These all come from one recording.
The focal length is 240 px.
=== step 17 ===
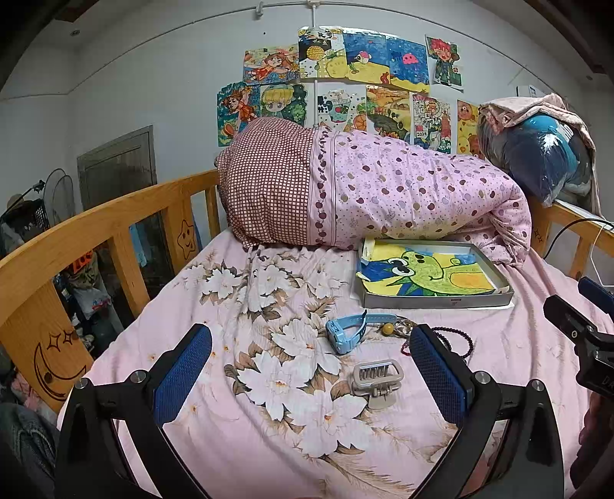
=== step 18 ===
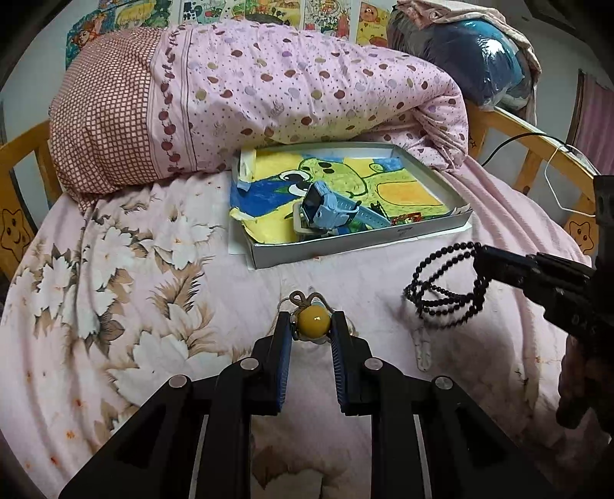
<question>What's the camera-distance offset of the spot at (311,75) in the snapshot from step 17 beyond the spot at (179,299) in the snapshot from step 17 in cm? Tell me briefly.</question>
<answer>Roughly 59.0cm.</answer>
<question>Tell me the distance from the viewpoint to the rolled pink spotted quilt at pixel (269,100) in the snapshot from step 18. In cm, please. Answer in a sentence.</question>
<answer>The camera is 29.7cm from the rolled pink spotted quilt at pixel (269,100) in the snapshot from step 18.</answer>
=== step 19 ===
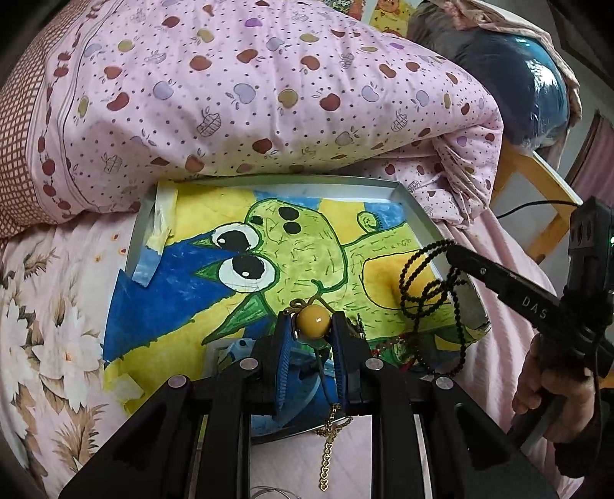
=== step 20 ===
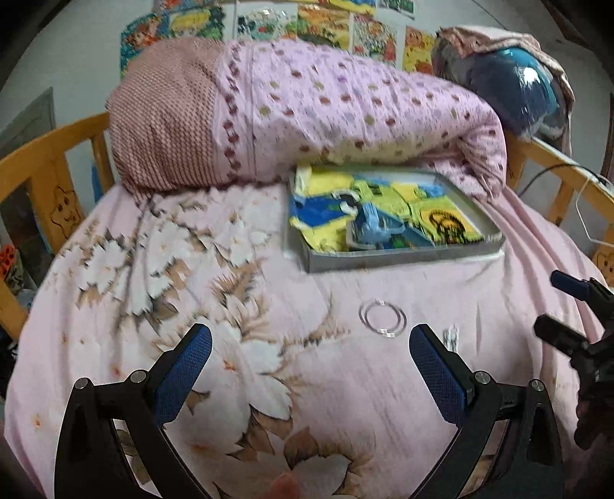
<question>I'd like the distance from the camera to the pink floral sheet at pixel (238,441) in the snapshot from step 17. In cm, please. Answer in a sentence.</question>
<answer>Its depth is about 18.9cm.</answer>
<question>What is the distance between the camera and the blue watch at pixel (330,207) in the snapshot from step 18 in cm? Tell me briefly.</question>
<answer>Looks like 22.2cm.</answer>
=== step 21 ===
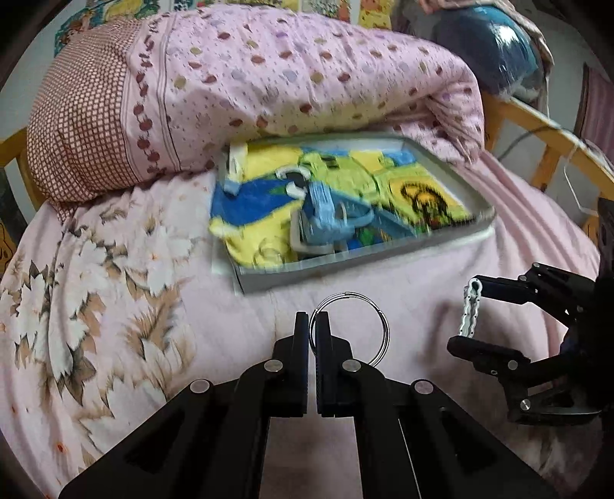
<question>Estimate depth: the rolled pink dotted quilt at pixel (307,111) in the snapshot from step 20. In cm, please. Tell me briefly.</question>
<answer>About 33.3cm from the camera.</answer>
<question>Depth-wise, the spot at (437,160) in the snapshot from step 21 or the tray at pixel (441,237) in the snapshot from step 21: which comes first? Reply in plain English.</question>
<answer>Closer: the tray at pixel (441,237) in the snapshot from step 21</answer>
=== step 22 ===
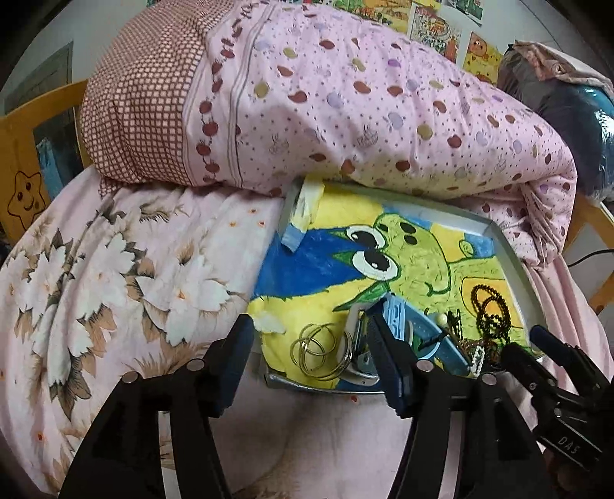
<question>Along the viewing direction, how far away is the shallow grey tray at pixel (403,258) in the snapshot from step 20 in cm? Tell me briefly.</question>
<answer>Estimated at 27.5cm.</answer>
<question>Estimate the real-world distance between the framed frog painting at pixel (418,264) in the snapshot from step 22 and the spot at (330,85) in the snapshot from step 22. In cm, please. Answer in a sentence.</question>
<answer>I get 22.8cm.</answer>
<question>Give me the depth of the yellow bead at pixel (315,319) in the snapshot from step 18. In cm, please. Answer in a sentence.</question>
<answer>The yellow bead at pixel (315,319) in the snapshot from step 18 sits about 11.2cm away.</answer>
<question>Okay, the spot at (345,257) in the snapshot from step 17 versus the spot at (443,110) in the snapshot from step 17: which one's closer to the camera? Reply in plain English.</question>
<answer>Looks like the spot at (345,257) in the snapshot from step 17.</answer>
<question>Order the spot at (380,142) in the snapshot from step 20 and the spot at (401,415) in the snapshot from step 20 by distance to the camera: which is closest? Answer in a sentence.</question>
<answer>Pretty sure it's the spot at (401,415) in the snapshot from step 20.</answer>
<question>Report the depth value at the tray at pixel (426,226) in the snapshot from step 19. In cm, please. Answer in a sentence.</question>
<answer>It's 30.0cm away.</answer>
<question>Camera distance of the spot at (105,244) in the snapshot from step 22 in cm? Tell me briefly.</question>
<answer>Roughly 20.7cm.</answer>
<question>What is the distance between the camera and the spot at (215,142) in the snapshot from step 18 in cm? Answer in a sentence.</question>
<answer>It's roughly 31.6cm from the lens.</answer>
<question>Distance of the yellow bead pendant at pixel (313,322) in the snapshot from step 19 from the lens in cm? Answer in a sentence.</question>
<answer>The yellow bead pendant at pixel (313,322) in the snapshot from step 19 sits about 11.1cm away.</answer>
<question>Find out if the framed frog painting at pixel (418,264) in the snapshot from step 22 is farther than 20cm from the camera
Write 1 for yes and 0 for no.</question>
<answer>1</answer>
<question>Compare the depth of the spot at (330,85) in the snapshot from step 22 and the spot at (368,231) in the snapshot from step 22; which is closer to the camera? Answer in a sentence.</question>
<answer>That would be the spot at (330,85) in the snapshot from step 22.</answer>
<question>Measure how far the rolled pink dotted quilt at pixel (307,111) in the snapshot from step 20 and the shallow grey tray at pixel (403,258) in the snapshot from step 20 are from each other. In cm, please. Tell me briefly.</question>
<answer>Around 27.5cm, point to point.</answer>
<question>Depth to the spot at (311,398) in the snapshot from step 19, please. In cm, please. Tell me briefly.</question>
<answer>About 12.7cm from the camera.</answer>
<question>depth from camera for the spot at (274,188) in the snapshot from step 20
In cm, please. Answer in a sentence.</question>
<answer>It's about 43.0cm away.</answer>
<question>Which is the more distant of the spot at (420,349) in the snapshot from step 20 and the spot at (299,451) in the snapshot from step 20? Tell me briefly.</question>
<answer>the spot at (299,451) in the snapshot from step 20</answer>
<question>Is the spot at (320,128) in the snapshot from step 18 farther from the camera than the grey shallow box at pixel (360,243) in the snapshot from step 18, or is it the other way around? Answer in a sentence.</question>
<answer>The spot at (320,128) in the snapshot from step 18 is farther.</answer>
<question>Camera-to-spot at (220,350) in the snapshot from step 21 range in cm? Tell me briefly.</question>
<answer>Around 15.5cm.</answer>
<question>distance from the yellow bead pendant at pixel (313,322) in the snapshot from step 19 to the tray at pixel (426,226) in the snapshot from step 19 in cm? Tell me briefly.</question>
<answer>Looks like 26.1cm.</answer>
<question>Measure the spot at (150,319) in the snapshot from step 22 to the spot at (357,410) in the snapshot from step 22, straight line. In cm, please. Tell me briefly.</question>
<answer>Around 18.3cm, point to point.</answer>
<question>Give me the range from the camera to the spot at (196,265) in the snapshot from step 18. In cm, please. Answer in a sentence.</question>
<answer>That's 23.7cm.</answer>
